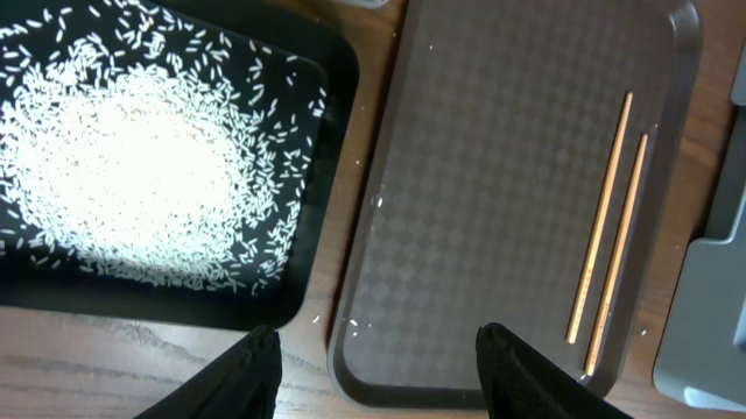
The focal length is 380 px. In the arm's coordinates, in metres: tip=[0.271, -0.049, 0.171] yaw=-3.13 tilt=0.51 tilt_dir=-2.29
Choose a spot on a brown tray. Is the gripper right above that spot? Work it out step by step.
Brown tray: at (519, 70)
Where the gripper would land: (284, 237)
Offset right in the image ≈ 0.189 m
Offset up in the image ≈ 0.131 m
Image right, in the arm's axes = (cos(yaw), sin(yaw)) = (cos(-3.13), sin(-3.13)) = (-1.000, -0.012)
Image up, in the arm's axes = (-sin(yaw), cos(yaw)) = (0.012, -1.000)
Move = offset right × image right + offset up × image up = 0.189 × (-1.000, -0.012) + 0.131 × (0.012, -1.000) = (-0.187, -0.133) m
New position = tip + move = (0.271, -0.049) + (-0.187, -0.133) = (0.084, -0.182) m
Length of the move = √((-0.187)² + (-0.133)²) = 0.229 m
Lined up (within 0.02 m)? 0.229 ≥ 0.02, so no
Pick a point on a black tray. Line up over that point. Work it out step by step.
Black tray: at (61, 290)
Where the gripper would land: (284, 237)
Offset right in the image ≈ -0.123 m
Offset up in the image ≈ -0.023 m
Image right, in the arm's axes = (cos(yaw), sin(yaw)) = (cos(-3.13), sin(-3.13)) = (-1.000, -0.012)
Image up, in the arm's axes = (-sin(yaw), cos(yaw)) = (0.012, -1.000)
Move = offset right × image right + offset up × image up = -0.123 × (-1.000, -0.012) + (-0.023) × (0.012, -1.000) = (0.123, 0.024) m
New position = tip + move = (0.271, -0.049) + (0.123, 0.024) = (0.394, -0.025) m
Length of the move = √(0.123² + 0.024²) = 0.125 m
Already lined up (within 0.02 m)? 0.125 ≥ 0.02, so no
